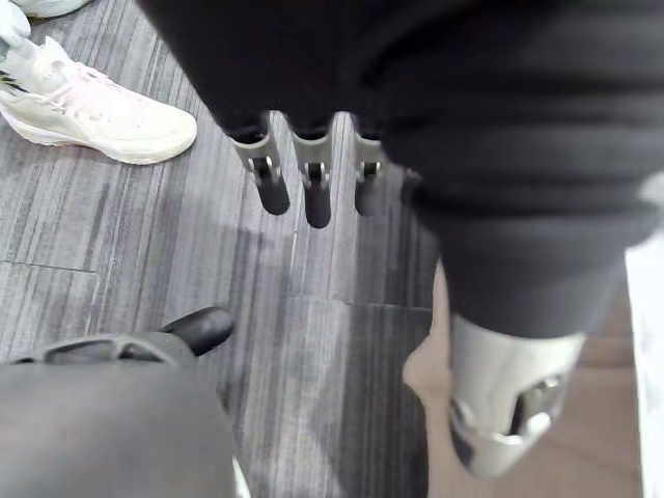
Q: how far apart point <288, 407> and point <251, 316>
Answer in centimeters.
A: 16.1cm.
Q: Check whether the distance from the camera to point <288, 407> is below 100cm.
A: Yep.
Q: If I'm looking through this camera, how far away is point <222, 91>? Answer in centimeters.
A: 8.3cm.
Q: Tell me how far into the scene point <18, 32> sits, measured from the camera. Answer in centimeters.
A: 37.4cm.
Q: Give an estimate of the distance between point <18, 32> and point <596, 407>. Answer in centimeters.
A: 65.7cm.
